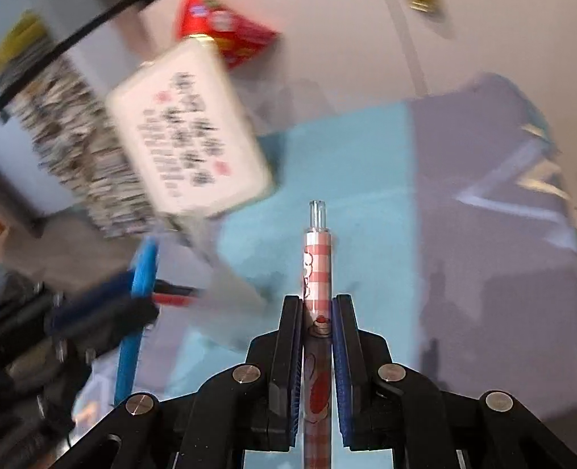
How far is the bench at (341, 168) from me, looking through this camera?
Its depth is about 43.5 centimeters.

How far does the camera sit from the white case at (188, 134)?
45.4 centimeters, roughly.

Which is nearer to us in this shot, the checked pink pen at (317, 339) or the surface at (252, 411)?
The surface at (252, 411) is closer.

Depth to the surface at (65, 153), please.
126.2 centimeters from the camera.

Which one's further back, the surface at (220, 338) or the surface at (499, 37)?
The surface at (499, 37), it's more distant.

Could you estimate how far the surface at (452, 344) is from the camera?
24.3 centimeters, roughly.

